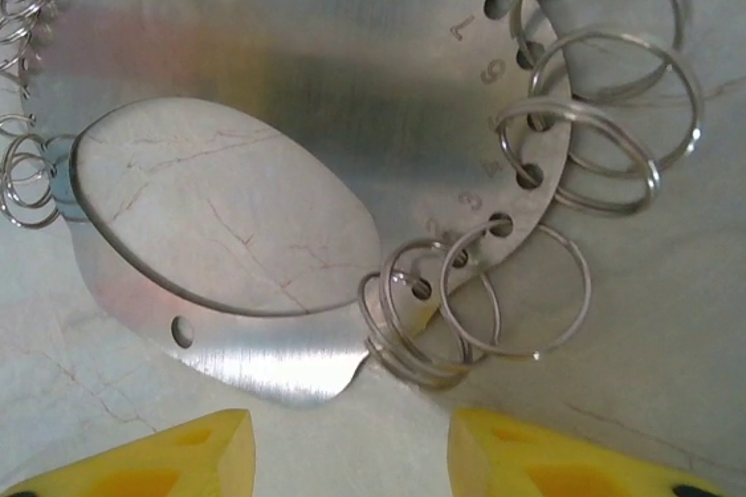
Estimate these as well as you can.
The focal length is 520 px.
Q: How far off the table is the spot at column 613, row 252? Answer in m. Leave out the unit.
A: 0.000
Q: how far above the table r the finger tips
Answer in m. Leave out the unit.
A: 0.015
